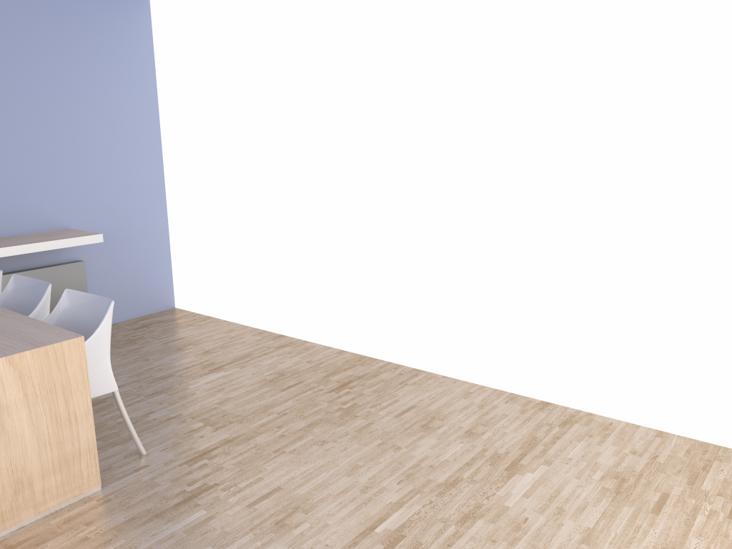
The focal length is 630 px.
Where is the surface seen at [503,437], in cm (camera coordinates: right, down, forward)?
(71, 84, 325)

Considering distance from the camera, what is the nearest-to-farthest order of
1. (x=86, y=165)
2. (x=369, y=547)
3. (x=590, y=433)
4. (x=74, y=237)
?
(x=369, y=547)
(x=590, y=433)
(x=74, y=237)
(x=86, y=165)

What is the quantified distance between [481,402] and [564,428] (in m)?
0.51

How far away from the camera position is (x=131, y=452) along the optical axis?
3.16 metres

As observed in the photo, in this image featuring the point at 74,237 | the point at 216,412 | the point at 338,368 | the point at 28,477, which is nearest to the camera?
the point at 28,477

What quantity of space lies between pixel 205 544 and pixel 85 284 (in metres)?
3.20

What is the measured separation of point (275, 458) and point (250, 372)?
1.19m

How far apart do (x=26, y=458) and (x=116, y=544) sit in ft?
1.68

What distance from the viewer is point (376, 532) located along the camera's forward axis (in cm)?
250

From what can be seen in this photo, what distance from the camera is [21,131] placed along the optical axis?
4584 mm

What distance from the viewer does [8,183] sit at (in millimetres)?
4562

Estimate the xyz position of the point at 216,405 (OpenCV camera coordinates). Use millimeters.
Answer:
(-872, 764, 3691)

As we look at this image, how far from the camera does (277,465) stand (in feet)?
9.88

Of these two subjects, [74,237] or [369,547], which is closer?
[369,547]

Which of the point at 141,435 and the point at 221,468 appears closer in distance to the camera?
the point at 221,468

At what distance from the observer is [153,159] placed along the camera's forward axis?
5457mm

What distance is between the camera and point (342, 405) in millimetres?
3666

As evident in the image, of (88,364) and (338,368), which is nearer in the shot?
(88,364)

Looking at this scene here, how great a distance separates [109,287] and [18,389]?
2.92m

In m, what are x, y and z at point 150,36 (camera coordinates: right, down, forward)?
(-1.80, -1.99, 5.30)

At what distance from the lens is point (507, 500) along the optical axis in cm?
270

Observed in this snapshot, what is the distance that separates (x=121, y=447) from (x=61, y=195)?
97.6 inches

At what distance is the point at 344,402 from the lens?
370cm
